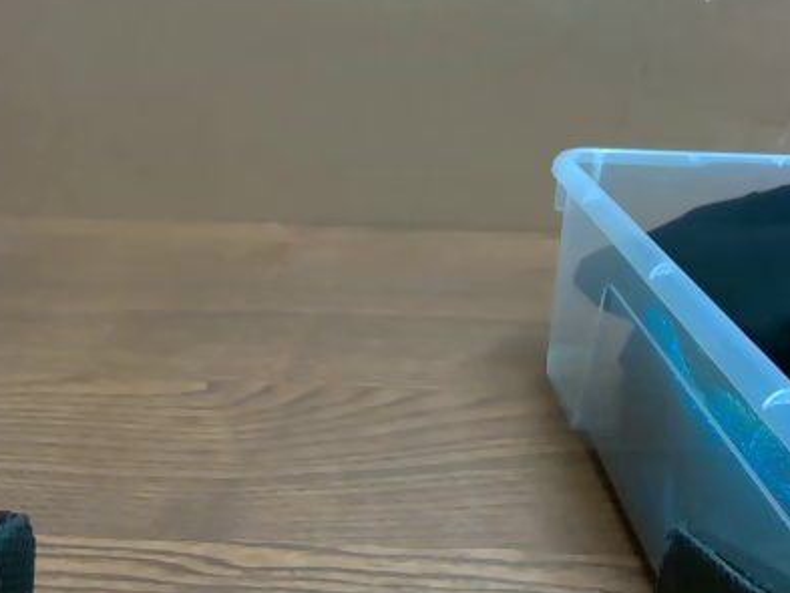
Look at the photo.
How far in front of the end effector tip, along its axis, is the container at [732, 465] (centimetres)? About 10.6 centimetres along the axis.
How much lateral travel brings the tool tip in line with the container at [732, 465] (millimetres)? About 133 millimetres right.
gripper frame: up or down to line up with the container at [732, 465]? You'd move down.
